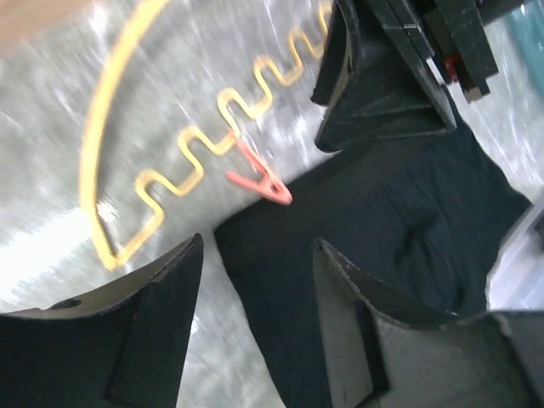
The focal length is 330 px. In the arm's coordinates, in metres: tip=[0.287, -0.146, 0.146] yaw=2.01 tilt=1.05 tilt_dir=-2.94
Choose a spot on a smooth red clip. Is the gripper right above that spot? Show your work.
Smooth red clip: pixel (270, 187)
Spot straight below the gripper: (202, 245)
Gap right in the image: about 0.056 m
Gap up in the image: about 0.051 m
Image right, in the arm's axes = (cos(yaw), sin(yaw)) = (cos(2.01), sin(2.01)) = (-0.425, 0.905)
Image up, in the arm's axes = (-sin(yaw), cos(yaw)) = (-0.905, -0.425)
Move = gap right * image right + gap up * image up = 0.056 * (-0.425, 0.905) + 0.051 * (-0.905, -0.425) = (-0.070, 0.029) m
New position = tip + move = (0.287, -0.146) + (-0.070, 0.029) = (0.217, -0.117) m
Length of the move = sqrt((-0.070)^2 + 0.029^2) = 0.076 m
Lined up (within 0.02 m)? 0.076 >= 0.02, so no
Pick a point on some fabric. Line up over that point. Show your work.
Fabric: pixel (427, 229)
Spot straight below the gripper: (202, 245)
Gap right in the image: about 0.231 m
Gap up in the image: about 0.019 m
Image right, in the arm's axes = (cos(yaw), sin(yaw)) = (cos(2.01), sin(2.01)) = (-0.425, 0.905)
Image up, in the arm's axes = (-sin(yaw), cos(yaw)) = (-0.905, -0.425)
Move = gap right * image right + gap up * image up = 0.231 * (-0.425, 0.905) + 0.019 * (-0.905, -0.425) = (-0.115, 0.201) m
New position = tip + move = (0.287, -0.146) + (-0.115, 0.201) = (0.172, 0.055) m
Length of the move = sqrt((-0.115)^2 + 0.201^2) = 0.232 m
Already lined up (within 0.02 m)? 0.232 >= 0.02, so no
